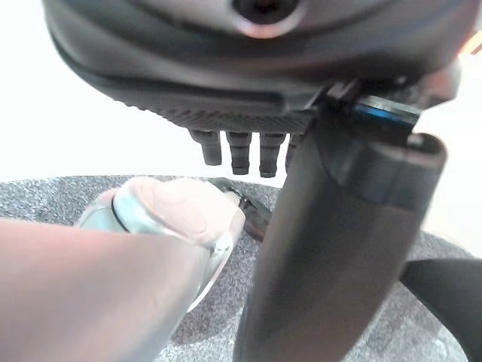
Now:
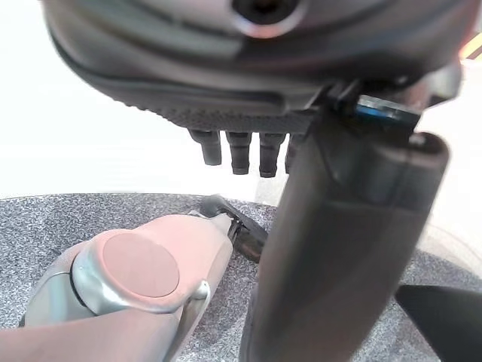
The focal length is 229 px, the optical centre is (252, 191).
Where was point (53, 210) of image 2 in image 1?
[58, 191]
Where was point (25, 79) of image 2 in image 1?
[32, 62]
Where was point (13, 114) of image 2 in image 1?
[18, 96]
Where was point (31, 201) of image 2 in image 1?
[35, 183]
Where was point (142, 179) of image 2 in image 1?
[149, 162]
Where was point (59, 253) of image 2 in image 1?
hidden
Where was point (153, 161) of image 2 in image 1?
[160, 143]
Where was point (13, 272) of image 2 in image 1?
hidden
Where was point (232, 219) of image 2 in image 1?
[239, 197]
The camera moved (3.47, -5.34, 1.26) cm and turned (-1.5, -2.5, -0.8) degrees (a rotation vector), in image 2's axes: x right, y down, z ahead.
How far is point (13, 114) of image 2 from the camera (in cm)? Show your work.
Match in image 1: (18, 96)
Lens distortion: small
Corrected for the turn = (18, 96) rotated by (1.5, 2.5, 0.8) degrees = (36, 90)
Disparity in y = 90 - 114 = -24 px
Pixels from centre = 90 - 191 = -101 px
Depth = (focal length * move down - pixels from centre * move ahead) / disparity = (229 * (-5.34) - (-101) * 1.26) / (-24) = (-1222.86 - (-127.26)) / (-24) = -1095.6 / (-24) = 45.6 cm
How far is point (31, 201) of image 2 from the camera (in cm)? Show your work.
Match in image 1: (35, 183)
Lens distortion: small
Corrected for the turn = (35, 183) rotated by (1.5, 2.5, 0.8) degrees = (53, 175)
Disparity in y = 175 - 201 = -26 px
Pixels from centre = 175 - 191 = -16 px
Depth = (focal length * move down - pixels from centre * move ahead) / disparity = (229 * (-5.34) - (-16) * 1.26) / (-26) = (-1222.86 - (-20.16)) / (-26) = -1202.7 / (-26) = 46.3 cm
